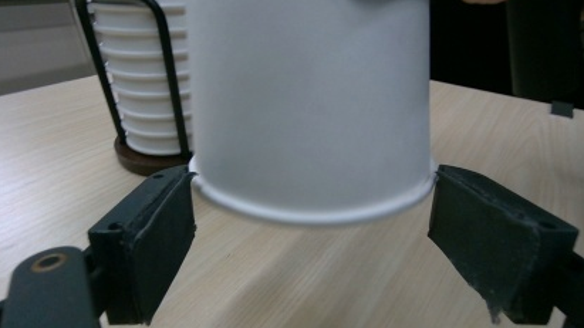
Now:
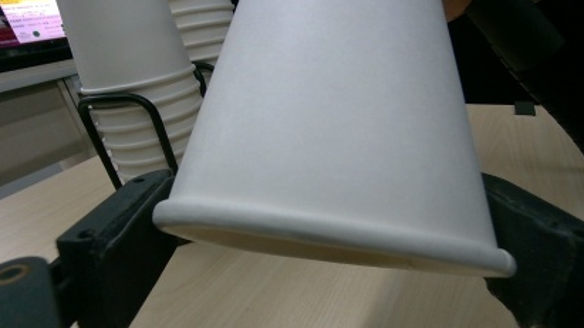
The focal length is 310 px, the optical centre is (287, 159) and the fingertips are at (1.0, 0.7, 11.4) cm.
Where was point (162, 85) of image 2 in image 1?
out of view
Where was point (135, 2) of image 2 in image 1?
out of view
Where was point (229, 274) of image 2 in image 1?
[215, 216]
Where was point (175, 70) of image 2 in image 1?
out of view
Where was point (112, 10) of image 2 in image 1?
out of view
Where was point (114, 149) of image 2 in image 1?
[111, 57]
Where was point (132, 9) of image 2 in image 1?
out of view
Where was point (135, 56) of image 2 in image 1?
out of view
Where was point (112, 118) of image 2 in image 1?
[113, 17]
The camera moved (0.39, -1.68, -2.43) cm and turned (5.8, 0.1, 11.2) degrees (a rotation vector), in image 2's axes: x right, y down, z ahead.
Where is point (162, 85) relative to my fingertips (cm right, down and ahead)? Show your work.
Match in image 1: out of view, so can't triangulate
Estimated depth: about 22.3 cm
Right of the camera = (x - centre x) * depth / focal length = (162 - 287) * 22.3 / 310 = -9.0 cm
Down from the camera = (y - centre y) * depth / focal length = (85 - 159) * 22.3 / 310 = -5.3 cm
From the fingertips = (right, down, depth) - fingertips = (-9.0, -5.3, 22.3) - (1.0, 0.7, 11.4) = (-10.0, -6.0, 10.9) cm
Would the fingertips close on that exact spot? no
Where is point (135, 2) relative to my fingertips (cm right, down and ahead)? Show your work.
Match in image 1: out of view, so can't triangulate
Estimated depth: about 20.9 cm
Right of the camera: about -10.3 cm
Down from the camera: about -10.8 cm
From the fingertips = (right, down, depth) - fingertips = (-10.3, -10.8, 20.9) - (1.0, 0.7, 11.4) = (-11.3, -11.5, 9.5) cm
Would the fingertips close on that exact spot? no
